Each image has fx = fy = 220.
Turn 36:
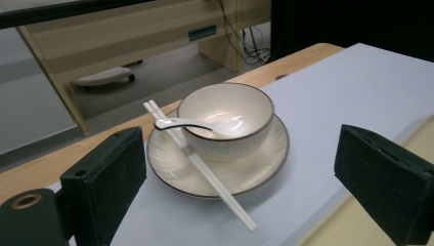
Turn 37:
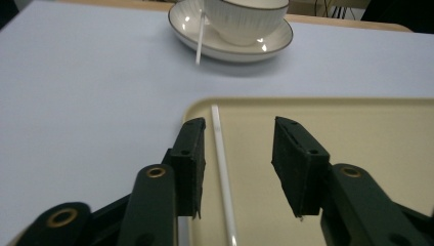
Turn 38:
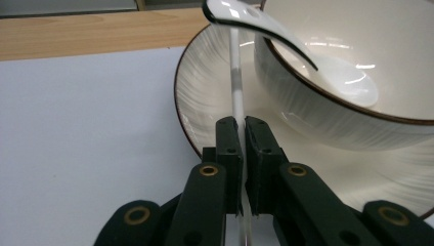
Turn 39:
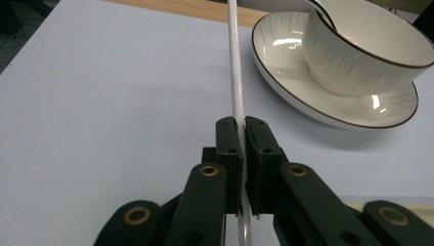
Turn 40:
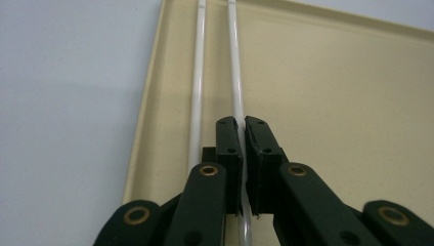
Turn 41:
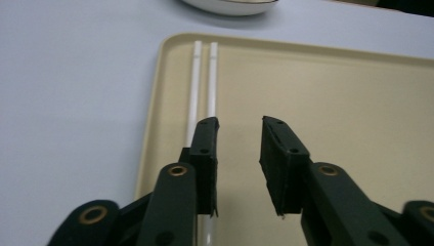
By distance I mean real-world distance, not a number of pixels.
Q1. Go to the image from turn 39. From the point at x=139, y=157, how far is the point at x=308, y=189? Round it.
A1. roughly 5 in

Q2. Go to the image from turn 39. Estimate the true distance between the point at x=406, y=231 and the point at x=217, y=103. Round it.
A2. roughly 7 in

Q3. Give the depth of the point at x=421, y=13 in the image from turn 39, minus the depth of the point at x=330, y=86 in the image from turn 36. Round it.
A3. 29 in

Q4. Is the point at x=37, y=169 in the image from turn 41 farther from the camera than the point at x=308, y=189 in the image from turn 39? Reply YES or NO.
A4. YES

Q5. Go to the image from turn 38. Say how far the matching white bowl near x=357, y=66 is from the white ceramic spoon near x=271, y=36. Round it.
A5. roughly 4 in

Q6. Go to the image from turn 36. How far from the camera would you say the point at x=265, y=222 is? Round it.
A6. roughly 9 in

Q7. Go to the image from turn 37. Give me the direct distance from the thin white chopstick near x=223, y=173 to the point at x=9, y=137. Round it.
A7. roughly 7 in

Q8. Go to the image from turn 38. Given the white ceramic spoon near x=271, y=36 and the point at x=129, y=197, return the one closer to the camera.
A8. the white ceramic spoon near x=271, y=36

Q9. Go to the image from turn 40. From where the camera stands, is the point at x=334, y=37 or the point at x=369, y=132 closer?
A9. the point at x=369, y=132

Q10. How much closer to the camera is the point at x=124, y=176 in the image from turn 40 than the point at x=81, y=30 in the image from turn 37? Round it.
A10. 8 in

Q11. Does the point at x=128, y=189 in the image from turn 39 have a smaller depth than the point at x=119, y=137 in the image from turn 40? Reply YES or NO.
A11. NO

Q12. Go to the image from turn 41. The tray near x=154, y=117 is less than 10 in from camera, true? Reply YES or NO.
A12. YES

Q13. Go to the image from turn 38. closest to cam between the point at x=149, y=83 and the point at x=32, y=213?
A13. the point at x=32, y=213

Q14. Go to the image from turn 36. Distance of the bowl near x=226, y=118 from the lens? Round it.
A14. roughly 12 in

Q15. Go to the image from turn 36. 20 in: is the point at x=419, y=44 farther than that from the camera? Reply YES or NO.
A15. YES

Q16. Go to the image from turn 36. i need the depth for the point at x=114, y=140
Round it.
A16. roughly 3 in

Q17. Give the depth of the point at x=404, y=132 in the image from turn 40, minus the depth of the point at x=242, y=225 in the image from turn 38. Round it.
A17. 3 in

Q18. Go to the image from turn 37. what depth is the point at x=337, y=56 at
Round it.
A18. roughly 14 in

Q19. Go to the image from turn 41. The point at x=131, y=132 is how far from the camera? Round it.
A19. roughly 6 in

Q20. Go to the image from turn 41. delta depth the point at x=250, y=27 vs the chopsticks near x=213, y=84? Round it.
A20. roughly 4 in

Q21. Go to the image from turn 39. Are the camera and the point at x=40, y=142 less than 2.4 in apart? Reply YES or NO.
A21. NO

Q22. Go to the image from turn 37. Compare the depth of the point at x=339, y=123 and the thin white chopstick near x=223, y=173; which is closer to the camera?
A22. the thin white chopstick near x=223, y=173

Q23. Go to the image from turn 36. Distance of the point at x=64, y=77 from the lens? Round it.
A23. roughly 44 in

